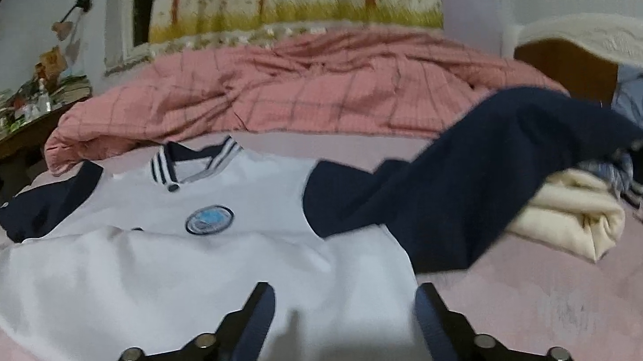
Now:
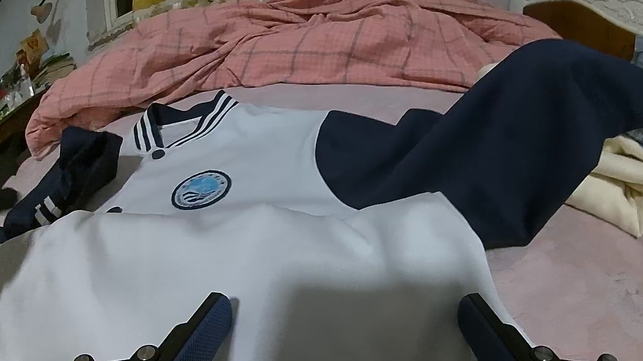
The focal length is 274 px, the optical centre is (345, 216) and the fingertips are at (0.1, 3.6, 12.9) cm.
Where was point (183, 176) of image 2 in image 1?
[195, 208]
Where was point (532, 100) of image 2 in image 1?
[479, 147]
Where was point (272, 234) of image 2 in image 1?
[261, 255]
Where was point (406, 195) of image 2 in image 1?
[360, 226]
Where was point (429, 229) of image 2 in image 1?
[373, 254]
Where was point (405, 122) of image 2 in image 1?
[379, 170]
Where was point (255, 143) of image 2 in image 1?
[255, 185]
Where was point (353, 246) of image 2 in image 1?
[318, 266]
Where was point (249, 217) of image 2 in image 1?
[245, 242]
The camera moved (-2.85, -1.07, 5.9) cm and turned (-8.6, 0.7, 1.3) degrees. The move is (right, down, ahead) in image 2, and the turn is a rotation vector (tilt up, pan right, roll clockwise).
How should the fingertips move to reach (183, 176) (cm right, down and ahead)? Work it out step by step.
In image 1: (195, 208)
Lens distortion: too large to triangulate
Estimated depth ≈ 23.9 cm
Right of the camera ≈ -16.3 cm
Down from the camera ≈ -3.9 cm
Offset = (right, down, depth) - fingertips = (-16.3, -3.9, 23.9) - (0.1, 3.6, 12.9) = (-16.4, -7.5, 11.0) cm
Between the fingers? no
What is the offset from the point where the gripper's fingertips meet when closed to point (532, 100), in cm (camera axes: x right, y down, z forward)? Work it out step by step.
In image 1: (479, 147)
Lens distortion: too large to triangulate
Estimated depth ≈ 18.7 cm
Right of the camera ≈ 16.9 cm
Down from the camera ≈ -10.4 cm
Offset = (right, down, depth) - fingertips = (16.9, -10.4, 18.7) - (0.1, 3.6, 12.9) = (16.8, -14.0, 5.8) cm
Between the fingers? no
